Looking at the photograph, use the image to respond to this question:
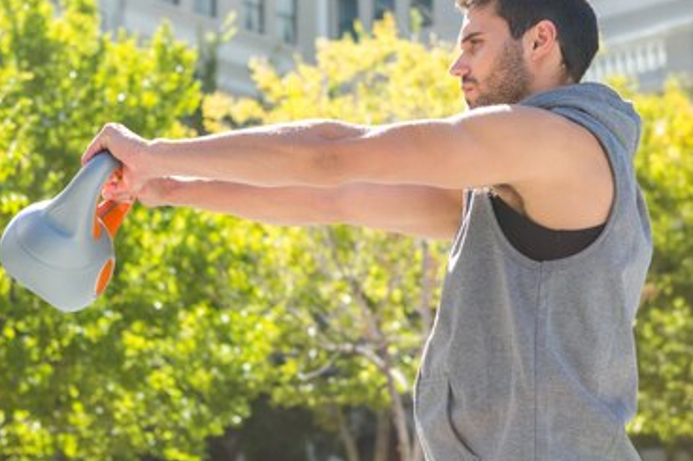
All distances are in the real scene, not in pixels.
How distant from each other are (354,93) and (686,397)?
20.3 feet

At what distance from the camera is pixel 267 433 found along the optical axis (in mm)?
30042

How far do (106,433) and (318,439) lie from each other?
11.9 metres

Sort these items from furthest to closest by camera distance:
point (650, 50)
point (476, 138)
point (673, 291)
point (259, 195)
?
point (650, 50)
point (673, 291)
point (259, 195)
point (476, 138)

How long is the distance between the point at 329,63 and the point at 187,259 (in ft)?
10.8

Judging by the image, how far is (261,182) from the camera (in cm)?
282

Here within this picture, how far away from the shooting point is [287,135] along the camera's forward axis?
2.79m

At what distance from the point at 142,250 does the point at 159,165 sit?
17158 mm

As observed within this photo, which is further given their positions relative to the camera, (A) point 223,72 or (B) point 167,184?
(A) point 223,72

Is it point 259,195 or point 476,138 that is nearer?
point 476,138

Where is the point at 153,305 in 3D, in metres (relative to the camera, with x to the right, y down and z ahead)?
(-2.36, 0.91, 19.47)

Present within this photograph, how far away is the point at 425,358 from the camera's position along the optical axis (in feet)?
10.2

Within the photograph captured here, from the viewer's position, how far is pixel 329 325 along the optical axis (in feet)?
71.8

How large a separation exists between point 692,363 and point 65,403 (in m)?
7.93

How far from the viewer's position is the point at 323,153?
9.09ft

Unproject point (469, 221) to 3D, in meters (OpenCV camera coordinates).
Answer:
(0.24, -0.02, 3.10)

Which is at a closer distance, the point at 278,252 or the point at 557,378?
the point at 557,378

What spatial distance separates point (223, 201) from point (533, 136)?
733 mm

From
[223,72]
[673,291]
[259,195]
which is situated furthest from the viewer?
[223,72]

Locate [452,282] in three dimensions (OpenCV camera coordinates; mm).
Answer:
(205, 101, 3071)

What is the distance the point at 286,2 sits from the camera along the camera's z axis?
41.3m

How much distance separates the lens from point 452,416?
3.01 metres

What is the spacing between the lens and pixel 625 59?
28924 mm
